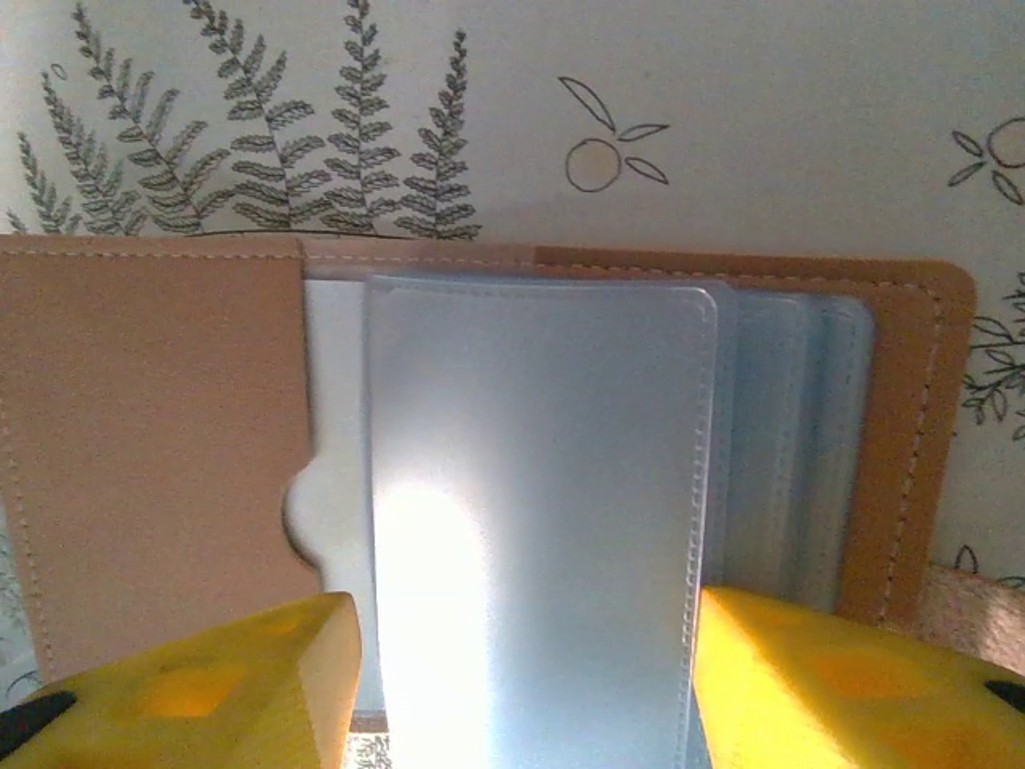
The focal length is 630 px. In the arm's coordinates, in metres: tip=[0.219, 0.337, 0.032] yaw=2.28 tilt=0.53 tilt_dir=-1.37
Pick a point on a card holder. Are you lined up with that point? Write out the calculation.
Card holder: pixel (538, 433)
Where the gripper would land: (534, 611)
Gap right in the image ≈ 0.002 m
Gap up in the image ≈ 0.029 m
Image right, in the arm's axes = (cos(yaw), sin(yaw)) = (cos(2.28), sin(2.28)) = (-0.651, 0.759)
Image up, in the arm's axes = (-sin(yaw), cos(yaw)) = (-0.759, -0.651)
Move = gap right · image right + gap up · image up = 0.002 · (-0.651, 0.759) + 0.029 · (-0.759, -0.651) = (-0.023, -0.017) m
New position = tip + move = (0.219, 0.337) + (-0.023, -0.017) = (0.196, 0.320) m
Distance to move = √((-0.023)² + (-0.017)²) = 0.029 m
Lined up (within 0.02 m)? 0.029 ≥ 0.02, so no
